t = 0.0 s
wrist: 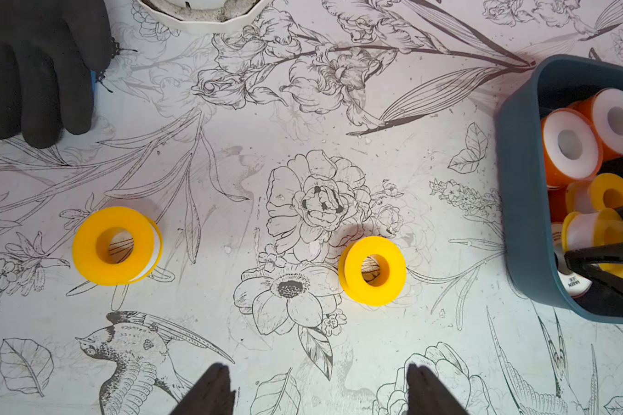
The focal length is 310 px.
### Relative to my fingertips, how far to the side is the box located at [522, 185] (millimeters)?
Right 199 mm.

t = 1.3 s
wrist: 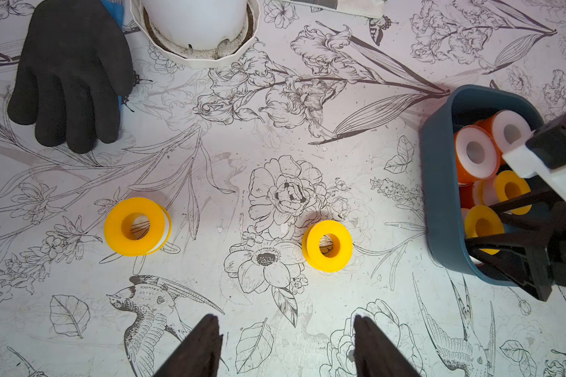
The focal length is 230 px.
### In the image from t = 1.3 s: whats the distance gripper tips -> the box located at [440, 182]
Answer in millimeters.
Approx. 298 mm.

